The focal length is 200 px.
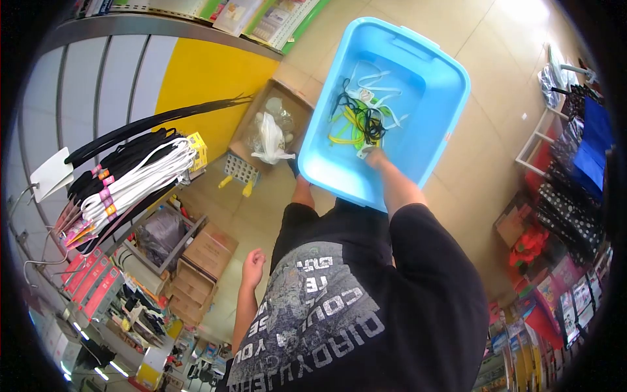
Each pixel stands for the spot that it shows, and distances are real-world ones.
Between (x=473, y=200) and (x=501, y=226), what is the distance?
0.489m

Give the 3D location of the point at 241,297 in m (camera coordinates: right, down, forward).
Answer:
(-0.204, 0.287, 0.491)

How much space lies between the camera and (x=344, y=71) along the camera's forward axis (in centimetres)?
57.7

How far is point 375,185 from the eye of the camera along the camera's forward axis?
2.054ft

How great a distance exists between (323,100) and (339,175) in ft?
0.919

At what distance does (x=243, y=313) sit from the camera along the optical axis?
0.470 m

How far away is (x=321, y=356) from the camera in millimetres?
162

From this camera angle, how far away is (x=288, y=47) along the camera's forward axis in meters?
0.859

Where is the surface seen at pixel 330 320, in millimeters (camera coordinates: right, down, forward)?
(21, 149, 207)

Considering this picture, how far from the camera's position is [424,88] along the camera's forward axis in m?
0.558

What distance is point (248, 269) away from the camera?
21.66 inches

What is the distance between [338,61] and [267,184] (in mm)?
1082

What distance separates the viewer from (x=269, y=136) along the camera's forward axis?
3.404 ft

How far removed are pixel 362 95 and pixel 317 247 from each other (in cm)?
52.5

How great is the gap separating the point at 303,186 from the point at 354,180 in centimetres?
56.8

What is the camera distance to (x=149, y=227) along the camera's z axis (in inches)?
55.66

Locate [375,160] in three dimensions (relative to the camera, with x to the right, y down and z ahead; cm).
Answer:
(19.4, -11.1, 59.6)

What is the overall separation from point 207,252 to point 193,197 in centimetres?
54.0
